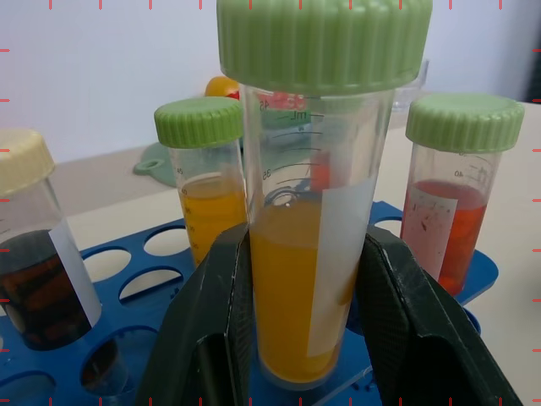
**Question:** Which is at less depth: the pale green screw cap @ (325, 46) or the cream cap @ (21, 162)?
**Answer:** the pale green screw cap

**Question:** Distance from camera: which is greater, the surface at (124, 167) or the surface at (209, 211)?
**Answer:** the surface at (124, 167)

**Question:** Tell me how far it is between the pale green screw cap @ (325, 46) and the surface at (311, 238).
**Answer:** 0.037 m

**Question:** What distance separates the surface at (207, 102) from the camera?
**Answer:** 0.132 m

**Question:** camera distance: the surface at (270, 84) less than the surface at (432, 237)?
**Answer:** yep

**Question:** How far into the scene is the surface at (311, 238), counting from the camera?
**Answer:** 0.071 m

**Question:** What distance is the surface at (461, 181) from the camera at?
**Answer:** 0.118 m

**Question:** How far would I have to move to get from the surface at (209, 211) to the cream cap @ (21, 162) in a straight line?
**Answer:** 0.068 m

